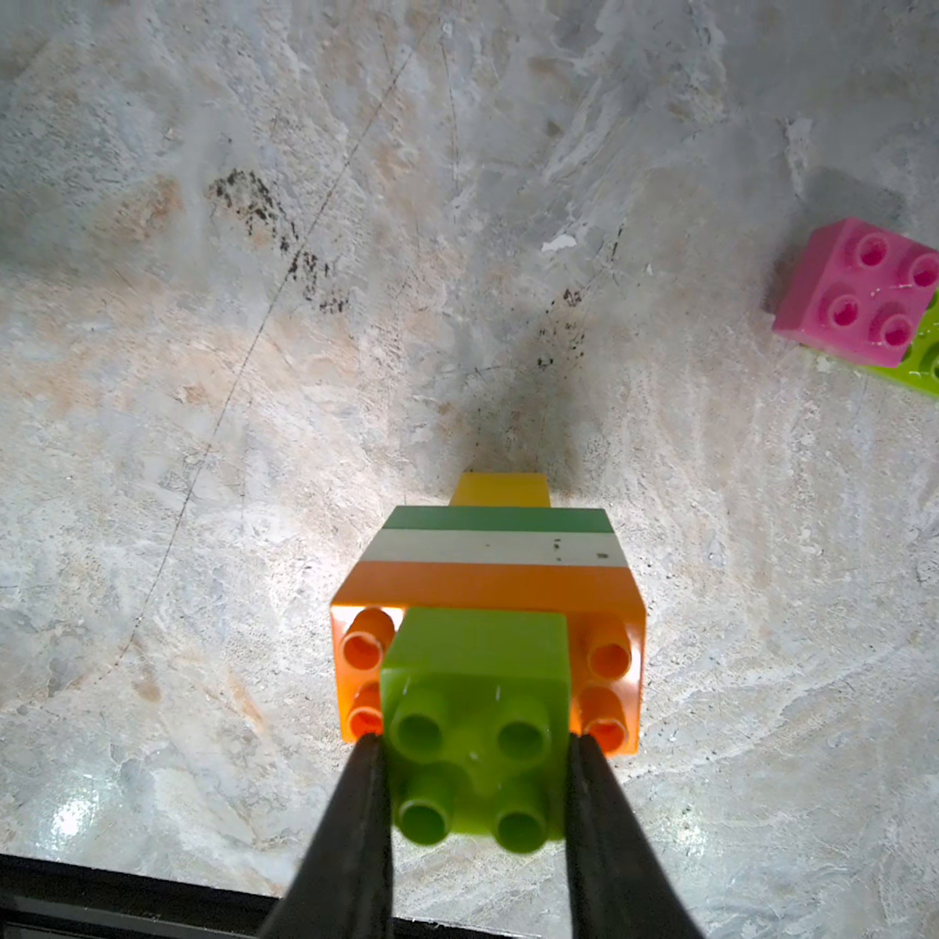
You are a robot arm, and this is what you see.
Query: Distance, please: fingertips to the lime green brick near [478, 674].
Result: approx. 2.2 centimeters
